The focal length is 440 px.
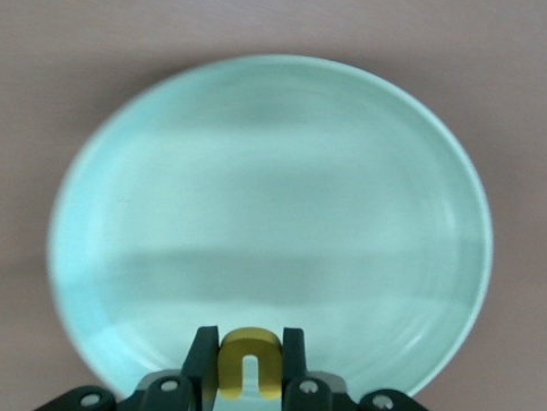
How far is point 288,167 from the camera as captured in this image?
0.202 metres

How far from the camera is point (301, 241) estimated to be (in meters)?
0.216

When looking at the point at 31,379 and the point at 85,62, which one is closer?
the point at 85,62

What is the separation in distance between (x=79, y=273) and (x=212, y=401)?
9.3 cm

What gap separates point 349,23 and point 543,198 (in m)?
0.130

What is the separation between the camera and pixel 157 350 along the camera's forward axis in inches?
9.15

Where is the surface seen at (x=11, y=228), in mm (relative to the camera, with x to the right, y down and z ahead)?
(-127, 11, 215)

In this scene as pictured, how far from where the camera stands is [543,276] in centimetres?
23.0

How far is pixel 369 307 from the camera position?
0.228 metres

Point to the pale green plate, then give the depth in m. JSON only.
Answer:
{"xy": [268, 183], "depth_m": 0.205}

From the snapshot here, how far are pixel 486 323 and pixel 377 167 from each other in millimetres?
116

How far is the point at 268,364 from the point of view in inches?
5.92

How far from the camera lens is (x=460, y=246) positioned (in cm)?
20.2

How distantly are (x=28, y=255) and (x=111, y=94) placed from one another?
9.4cm

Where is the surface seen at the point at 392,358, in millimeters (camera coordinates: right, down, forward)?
(62, 80, 229)

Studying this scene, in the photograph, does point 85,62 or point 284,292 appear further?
point 284,292

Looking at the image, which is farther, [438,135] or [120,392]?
[120,392]

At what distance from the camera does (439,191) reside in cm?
19.6
